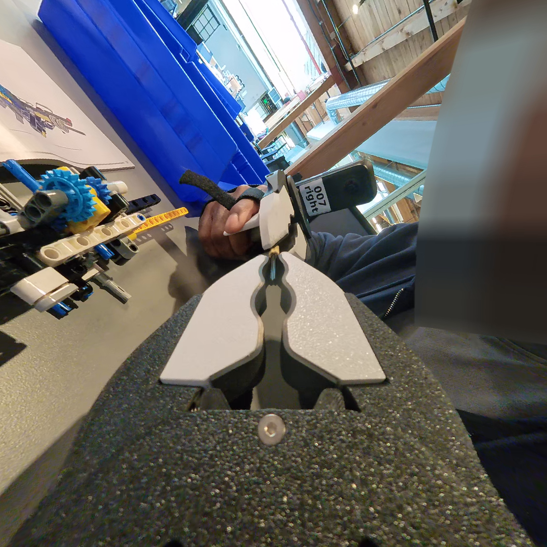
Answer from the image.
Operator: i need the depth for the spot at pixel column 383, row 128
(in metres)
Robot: It's 4.492 metres away.
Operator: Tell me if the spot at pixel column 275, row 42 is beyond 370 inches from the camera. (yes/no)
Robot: No.
